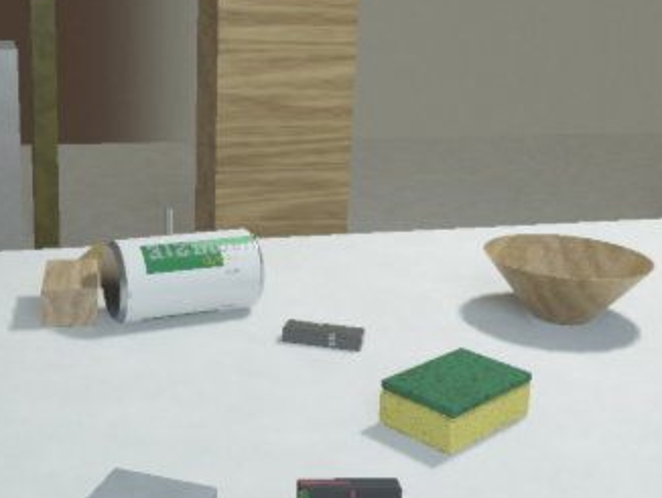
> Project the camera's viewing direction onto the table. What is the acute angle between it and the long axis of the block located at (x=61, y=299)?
roughly 14°
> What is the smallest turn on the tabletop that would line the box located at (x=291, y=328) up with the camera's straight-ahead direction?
roughly 80°
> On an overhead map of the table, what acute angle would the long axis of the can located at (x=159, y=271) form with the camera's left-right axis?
roughly 29°
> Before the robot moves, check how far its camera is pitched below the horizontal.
roughly 16°
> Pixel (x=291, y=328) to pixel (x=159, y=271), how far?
roughly 11 cm
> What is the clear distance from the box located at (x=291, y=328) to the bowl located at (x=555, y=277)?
roughly 13 cm
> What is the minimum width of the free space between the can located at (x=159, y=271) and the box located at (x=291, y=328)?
roughly 4 cm
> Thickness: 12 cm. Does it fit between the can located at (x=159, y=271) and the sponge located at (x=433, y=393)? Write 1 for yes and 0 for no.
1
